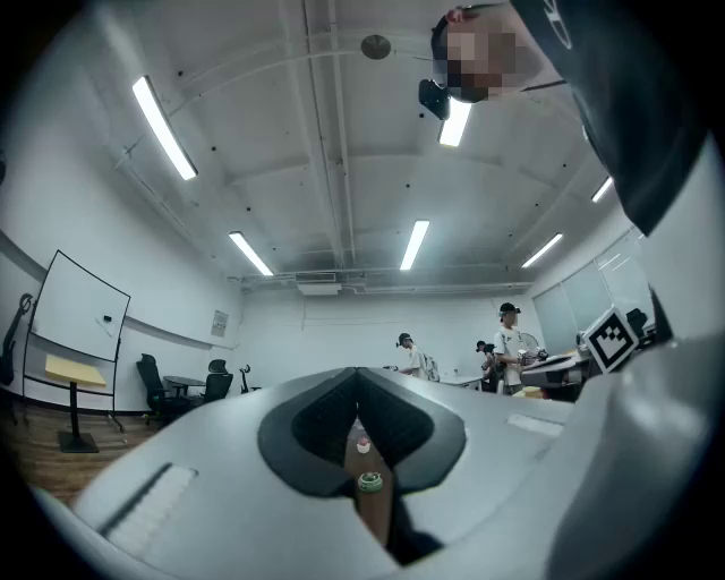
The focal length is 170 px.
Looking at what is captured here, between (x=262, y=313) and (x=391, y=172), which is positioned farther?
(x=262, y=313)

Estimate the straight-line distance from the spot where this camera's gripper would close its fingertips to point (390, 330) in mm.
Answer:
3917

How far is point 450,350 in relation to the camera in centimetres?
356.1

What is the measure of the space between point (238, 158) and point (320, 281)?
8.604ft

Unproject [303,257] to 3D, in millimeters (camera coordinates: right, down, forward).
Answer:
(-1249, -655, 3753)

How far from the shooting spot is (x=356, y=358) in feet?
11.780

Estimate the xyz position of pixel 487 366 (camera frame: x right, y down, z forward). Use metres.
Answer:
(2.518, 1.558, 2.648)

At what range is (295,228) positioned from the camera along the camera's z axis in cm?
295.5

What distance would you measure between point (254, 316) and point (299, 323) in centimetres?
129.7

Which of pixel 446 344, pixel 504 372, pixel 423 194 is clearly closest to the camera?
pixel 504 372

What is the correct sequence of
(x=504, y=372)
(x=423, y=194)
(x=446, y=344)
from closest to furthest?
(x=504, y=372) < (x=423, y=194) < (x=446, y=344)

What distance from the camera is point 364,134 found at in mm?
1667

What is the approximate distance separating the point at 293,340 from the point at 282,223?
8.510 feet

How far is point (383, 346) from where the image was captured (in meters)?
3.689

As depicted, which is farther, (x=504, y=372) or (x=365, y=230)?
(x=365, y=230)

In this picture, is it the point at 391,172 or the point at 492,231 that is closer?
the point at 391,172

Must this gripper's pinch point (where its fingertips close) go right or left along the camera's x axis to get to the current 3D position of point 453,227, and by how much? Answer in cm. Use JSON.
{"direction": "right", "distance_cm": 199.1}

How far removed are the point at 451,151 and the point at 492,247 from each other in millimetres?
3079

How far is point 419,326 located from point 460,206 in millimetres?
2722

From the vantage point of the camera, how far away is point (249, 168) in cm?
180.8

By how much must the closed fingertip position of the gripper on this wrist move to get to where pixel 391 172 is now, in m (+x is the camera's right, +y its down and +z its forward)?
(0.479, -1.703, 2.064)

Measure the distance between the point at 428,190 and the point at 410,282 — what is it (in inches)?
90.26

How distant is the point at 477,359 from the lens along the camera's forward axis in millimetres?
3431

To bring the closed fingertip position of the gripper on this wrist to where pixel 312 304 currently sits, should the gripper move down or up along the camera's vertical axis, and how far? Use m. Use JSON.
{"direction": "down", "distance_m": 0.393}

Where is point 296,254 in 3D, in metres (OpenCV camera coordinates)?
(-1.368, -0.714, 3.627)

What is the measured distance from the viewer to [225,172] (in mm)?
1750

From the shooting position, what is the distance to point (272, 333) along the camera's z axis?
383.1cm
